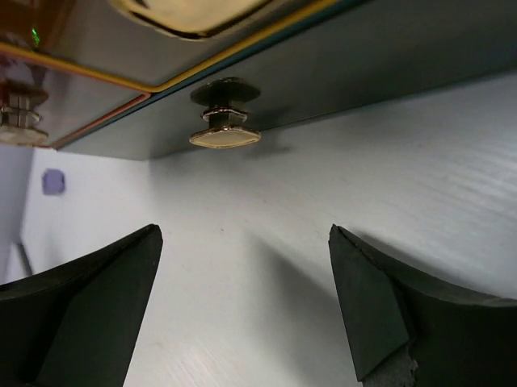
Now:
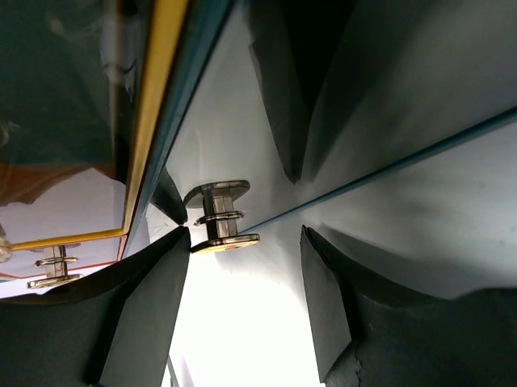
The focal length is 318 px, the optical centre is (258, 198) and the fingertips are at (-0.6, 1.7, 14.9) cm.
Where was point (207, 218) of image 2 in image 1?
[215, 111]
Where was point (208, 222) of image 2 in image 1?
[214, 115]
